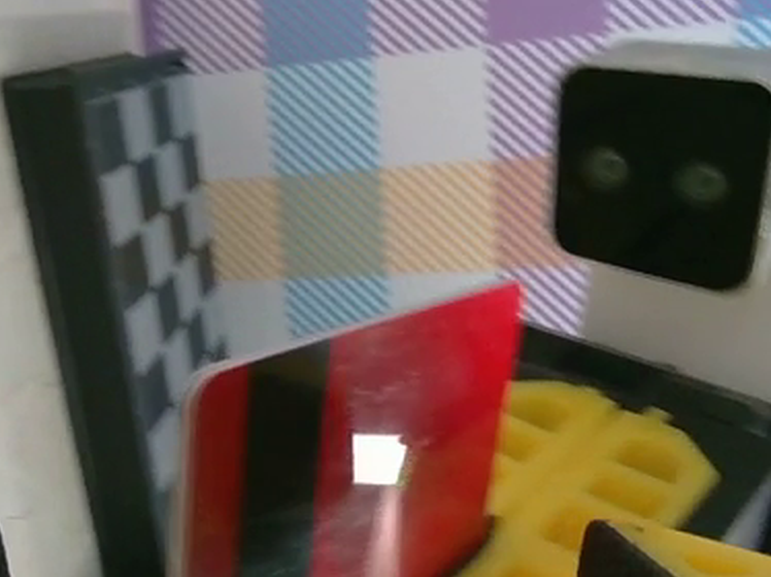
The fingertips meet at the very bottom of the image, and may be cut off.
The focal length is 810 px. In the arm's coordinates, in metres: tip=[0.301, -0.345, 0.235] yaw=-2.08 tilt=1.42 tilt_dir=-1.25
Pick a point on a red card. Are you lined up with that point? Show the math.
Red card: at (339, 524)
Going straight down, the gripper lands at: (292, 564)
Error right in the image: about 0.000 m
Error up in the image: about 0.004 m
Image right, in the arm's axes = (cos(yaw), sin(yaw)) = (cos(-2.08), sin(-2.08)) = (-0.487, -0.873)
Image up, in the arm's axes = (-sin(yaw), cos(yaw)) = (0.873, -0.487)
Move = error right * image right + error up * image up = 0.000 * (-0.487, -0.873) + 0.004 * (0.873, -0.487) = (0.003, -0.002) m
New position = tip + move = (0.301, -0.345) + (0.003, -0.002) = (0.304, -0.347) m
Distance to move = sqrt(0.003^2 + (-0.002)^2) = 0.004 m
Lined up (within 0.02 m)? 0.004 < 0.02, so yes
